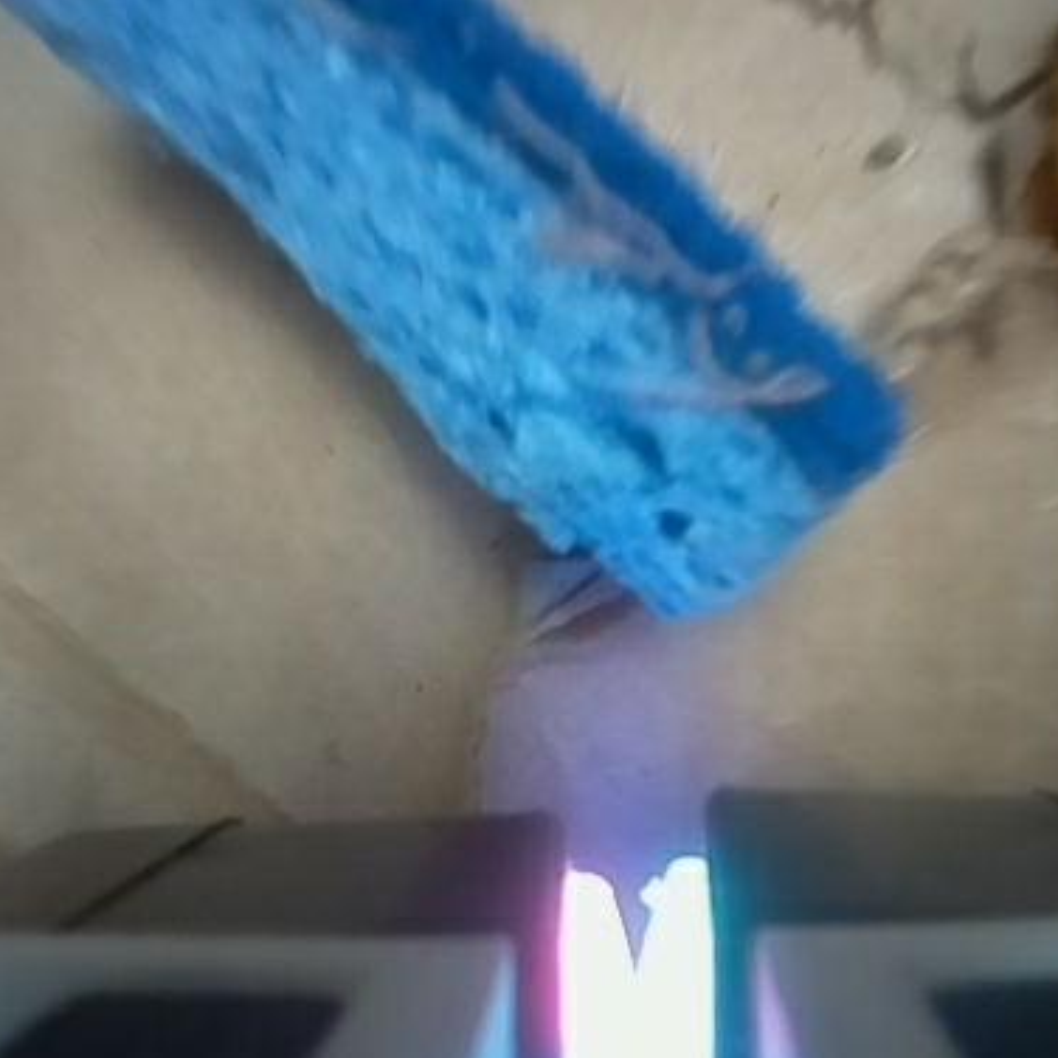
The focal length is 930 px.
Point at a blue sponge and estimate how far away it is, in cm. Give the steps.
Pixel: (603, 350)
Endpoints: (319, 294), (555, 57)
Apparent size = √((555 - 319)² + (294 - 57)²) = 334 px
Physical size ≈ 2.0 cm
Distance from the camera = focal length × physical size / apparent size = 930 × 2.0 / 334 = 5.6 cm
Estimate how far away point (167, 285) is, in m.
0.08
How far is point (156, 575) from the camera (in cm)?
7.9
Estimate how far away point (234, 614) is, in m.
0.08
